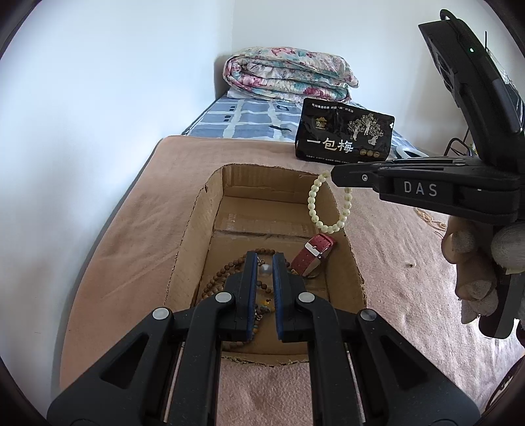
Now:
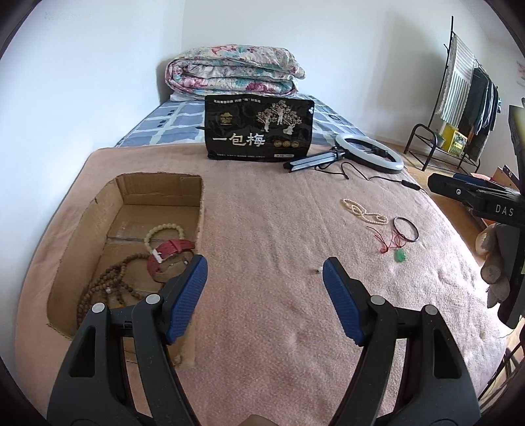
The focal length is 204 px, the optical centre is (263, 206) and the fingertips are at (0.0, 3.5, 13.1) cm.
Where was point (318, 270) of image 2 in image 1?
[412, 264]
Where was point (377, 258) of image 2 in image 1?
[445, 257]
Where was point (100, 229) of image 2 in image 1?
[208, 221]
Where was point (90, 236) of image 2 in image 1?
[201, 227]
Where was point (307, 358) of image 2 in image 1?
[413, 335]
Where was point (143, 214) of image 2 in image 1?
[248, 207]
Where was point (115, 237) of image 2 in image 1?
[226, 230]
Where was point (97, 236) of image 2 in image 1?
[206, 228]
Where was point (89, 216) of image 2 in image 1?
[199, 205]
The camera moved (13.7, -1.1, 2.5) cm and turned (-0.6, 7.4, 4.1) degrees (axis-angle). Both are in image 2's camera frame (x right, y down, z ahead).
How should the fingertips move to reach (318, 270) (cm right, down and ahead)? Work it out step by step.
Match in image 1: (412, 264)
Lens distortion: too large to triangulate
Depth by eye ≈ 25.8 cm
Right of the camera ≈ 7.5 cm
Down from the camera ≈ 8.7 cm
Offset = (right, down, depth) − fingertips = (7.5, 8.7, 25.8) − (0.0, 3.5, 13.1) = (7.5, 5.2, 12.7) cm
Would closing now pinch that exact spot? no
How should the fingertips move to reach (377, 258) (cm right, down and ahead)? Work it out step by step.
Match in image 1: (445, 257)
Lens distortion: too large to triangulate
Depth by eye ≈ 28.1 cm
Right of the camera ≈ 18.3 cm
Down from the camera ≈ 8.3 cm
Offset = (right, down, depth) − fingertips = (18.3, 8.3, 28.1) − (0.0, 3.5, 13.1) = (18.3, 4.8, 15.0) cm
Would closing now pinch that exact spot? no
